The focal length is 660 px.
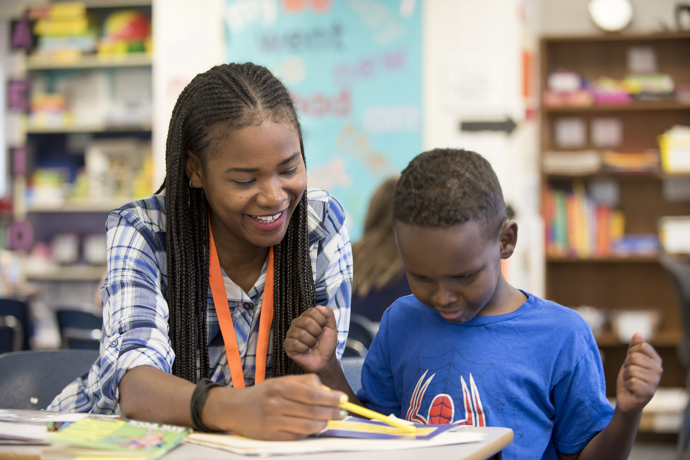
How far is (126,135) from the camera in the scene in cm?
456

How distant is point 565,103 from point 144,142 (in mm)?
2797

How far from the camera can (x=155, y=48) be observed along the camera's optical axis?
3.80 m

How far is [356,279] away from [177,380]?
1561 millimetres

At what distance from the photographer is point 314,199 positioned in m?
1.47

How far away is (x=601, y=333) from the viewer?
4.30 metres

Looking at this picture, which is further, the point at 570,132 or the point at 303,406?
the point at 570,132

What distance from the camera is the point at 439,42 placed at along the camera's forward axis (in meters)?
3.38

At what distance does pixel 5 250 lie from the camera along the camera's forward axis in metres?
4.48

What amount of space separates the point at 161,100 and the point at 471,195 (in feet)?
9.99

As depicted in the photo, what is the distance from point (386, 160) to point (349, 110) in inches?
13.1

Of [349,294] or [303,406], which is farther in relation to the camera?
[349,294]

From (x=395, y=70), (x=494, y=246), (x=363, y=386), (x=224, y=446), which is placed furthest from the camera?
(x=395, y=70)

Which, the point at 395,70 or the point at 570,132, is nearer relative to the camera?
the point at 395,70

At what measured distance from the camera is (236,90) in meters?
1.26

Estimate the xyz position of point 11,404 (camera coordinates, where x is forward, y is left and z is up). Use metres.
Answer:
(1.46, 0.73, -0.38)

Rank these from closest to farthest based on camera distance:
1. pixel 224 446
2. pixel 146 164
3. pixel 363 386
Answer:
pixel 224 446 → pixel 363 386 → pixel 146 164

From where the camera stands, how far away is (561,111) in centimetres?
441

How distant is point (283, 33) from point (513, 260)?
173 centimetres

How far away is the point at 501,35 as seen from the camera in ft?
10.8

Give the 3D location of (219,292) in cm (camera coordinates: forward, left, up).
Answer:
(136, 26, -13)

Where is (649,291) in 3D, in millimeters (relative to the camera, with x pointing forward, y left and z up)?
(4402, -2015, -411)

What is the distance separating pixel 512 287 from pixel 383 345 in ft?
0.91
